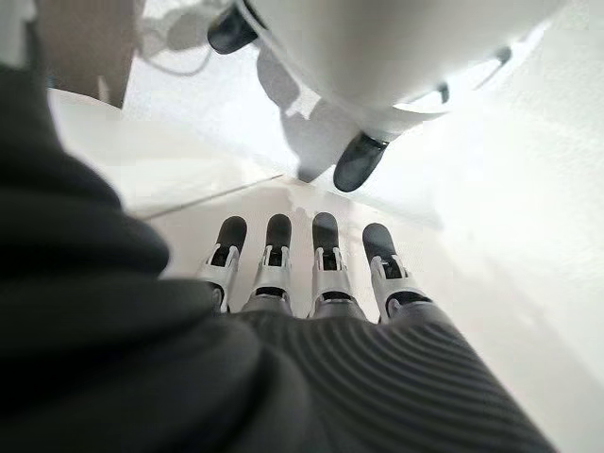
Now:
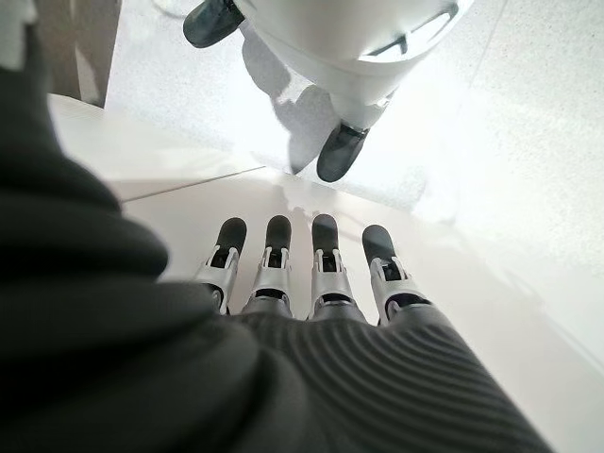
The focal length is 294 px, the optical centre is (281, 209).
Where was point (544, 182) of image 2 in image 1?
[571, 203]
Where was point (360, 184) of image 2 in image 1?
[379, 196]
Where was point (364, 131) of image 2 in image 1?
[385, 143]
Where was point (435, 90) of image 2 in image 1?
[461, 103]
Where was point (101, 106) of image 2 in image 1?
[119, 106]
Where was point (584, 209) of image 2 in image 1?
out of view
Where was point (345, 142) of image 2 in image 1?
[365, 152]
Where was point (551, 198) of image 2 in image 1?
[579, 220]
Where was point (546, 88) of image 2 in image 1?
[578, 106]
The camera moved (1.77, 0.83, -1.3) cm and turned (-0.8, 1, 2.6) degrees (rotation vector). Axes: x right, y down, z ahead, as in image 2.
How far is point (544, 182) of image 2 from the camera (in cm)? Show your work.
In image 1: (571, 203)
Lens distortion: too large to triangulate
Depth ≈ 52.7 cm
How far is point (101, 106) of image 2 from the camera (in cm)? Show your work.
In image 1: (119, 106)
Lens distortion: small
With the camera's turn undone = (119, 106) rotated by (0.8, -1, -2.6) degrees = (107, 108)
Shift in x = 107 - 101 = 6 px, too small to triangulate
Depth ≈ 58.4 cm
